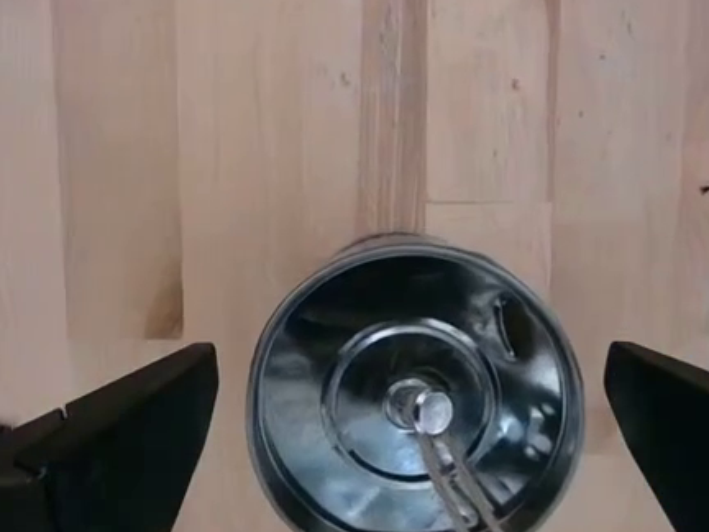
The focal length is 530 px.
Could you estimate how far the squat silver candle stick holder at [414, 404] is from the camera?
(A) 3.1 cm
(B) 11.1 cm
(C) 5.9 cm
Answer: B
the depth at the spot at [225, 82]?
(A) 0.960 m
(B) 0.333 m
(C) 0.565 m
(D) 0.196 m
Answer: D
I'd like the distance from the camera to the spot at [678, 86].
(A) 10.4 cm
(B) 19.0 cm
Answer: B
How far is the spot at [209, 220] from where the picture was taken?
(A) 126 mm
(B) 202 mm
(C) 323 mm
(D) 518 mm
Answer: B
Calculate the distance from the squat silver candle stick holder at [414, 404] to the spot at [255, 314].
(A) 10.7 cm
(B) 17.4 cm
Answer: A
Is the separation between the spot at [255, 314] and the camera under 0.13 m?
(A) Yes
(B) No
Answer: B
